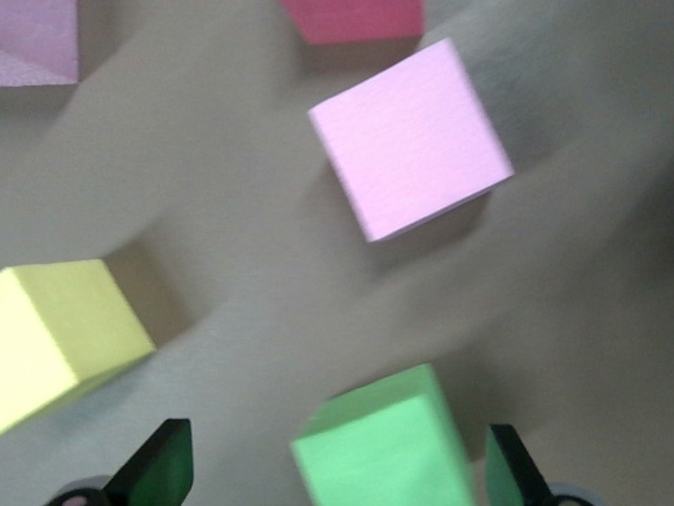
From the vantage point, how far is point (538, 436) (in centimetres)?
25.0

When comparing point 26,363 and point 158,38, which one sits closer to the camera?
point 26,363

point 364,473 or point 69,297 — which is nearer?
point 364,473

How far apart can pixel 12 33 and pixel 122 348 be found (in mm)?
157

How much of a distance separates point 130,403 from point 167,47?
0.198m

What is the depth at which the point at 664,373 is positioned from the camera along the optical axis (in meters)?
0.237

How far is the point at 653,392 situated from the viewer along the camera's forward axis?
0.781 feet

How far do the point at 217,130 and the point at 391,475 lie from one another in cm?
19.3

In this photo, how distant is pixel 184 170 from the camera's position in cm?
27.8

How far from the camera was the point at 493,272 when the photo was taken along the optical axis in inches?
9.86

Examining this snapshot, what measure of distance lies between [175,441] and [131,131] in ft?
0.648

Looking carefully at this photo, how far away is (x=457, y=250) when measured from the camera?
25.3 cm

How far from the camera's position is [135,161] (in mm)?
283

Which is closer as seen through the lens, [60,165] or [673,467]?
[673,467]

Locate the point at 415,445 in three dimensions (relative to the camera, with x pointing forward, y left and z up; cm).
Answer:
(20.2, -3.2, -7.9)

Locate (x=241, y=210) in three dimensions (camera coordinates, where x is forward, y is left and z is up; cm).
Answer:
(27.3, 5.1, 2.3)

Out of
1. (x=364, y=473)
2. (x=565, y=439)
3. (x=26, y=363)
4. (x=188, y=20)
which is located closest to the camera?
(x=364, y=473)

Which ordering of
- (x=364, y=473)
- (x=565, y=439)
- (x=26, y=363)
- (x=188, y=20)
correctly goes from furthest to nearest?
(x=188, y=20) → (x=565, y=439) → (x=26, y=363) → (x=364, y=473)

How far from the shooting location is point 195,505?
0.286m

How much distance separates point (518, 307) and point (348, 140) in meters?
0.124

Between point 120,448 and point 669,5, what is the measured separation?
370 millimetres

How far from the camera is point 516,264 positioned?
9.77 inches

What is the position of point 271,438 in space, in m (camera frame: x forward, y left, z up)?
(0.276, 0.036, -0.101)
